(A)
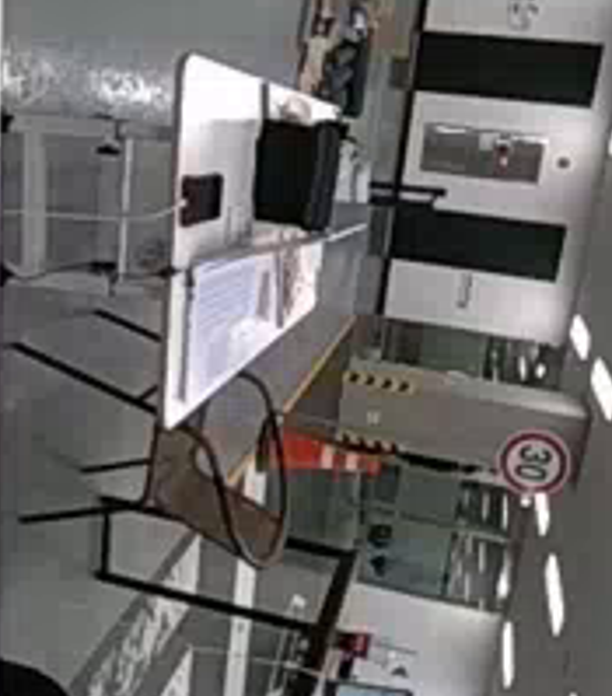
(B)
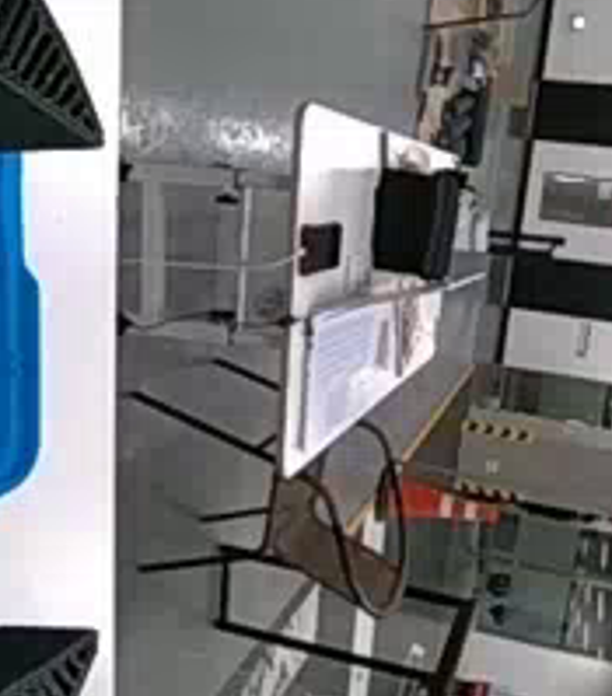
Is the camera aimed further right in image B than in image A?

No

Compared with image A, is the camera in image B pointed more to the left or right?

Left

